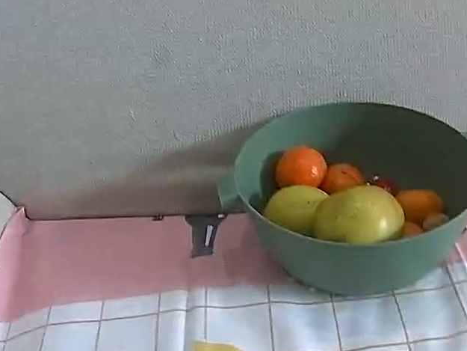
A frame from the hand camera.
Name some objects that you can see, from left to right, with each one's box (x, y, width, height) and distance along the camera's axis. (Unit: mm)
green fruit: [263, 186, 65, 49], 428 mm
orange fruit: [275, 147, 53, 41], 475 mm
green fruit: [314, 186, 90, 58], 373 mm
orange fruit: [321, 163, 44, 32], 490 mm
orange fruit: [397, 189, 47, 36], 453 mm

